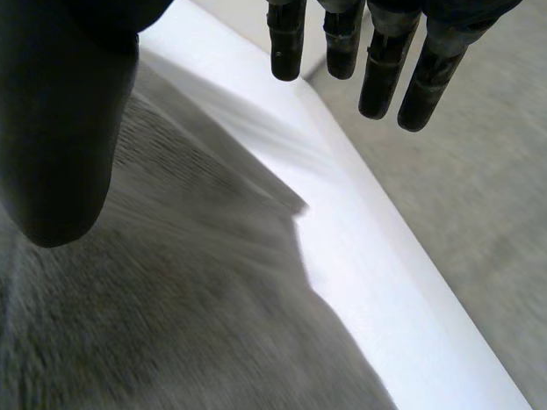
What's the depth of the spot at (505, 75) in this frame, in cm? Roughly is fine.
60 centimetres.

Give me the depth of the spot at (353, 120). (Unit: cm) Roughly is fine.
80 centimetres.

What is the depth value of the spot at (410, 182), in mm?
686 millimetres.

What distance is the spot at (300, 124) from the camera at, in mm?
626 millimetres.

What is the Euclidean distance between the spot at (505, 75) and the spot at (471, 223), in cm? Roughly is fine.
27 centimetres.

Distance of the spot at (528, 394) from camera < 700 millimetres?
Yes.

